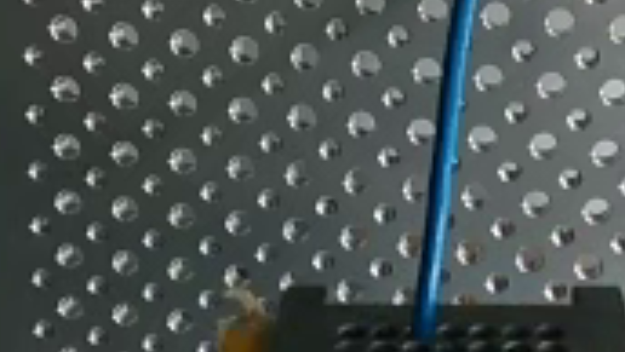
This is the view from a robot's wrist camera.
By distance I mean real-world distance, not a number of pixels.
Q1. How far is the spot at pixel (147, 263) from the spot at pixel (354, 241)?
A1. Approximately 0.074 meters

Q2. Need depth of the spot at pixel (477, 179) from the camera.
A2. Approximately 0.356 meters

Q3. What's the range from the camera to the spot at pixel (147, 263)?
A3. Approximately 0.391 meters

Q4. Camera-to-spot at pixel (5, 136) range?
A4. Approximately 0.387 meters

Q5. What depth would a depth sensor at the camera report for the spot at pixel (78, 299)?
A5. Approximately 0.401 meters

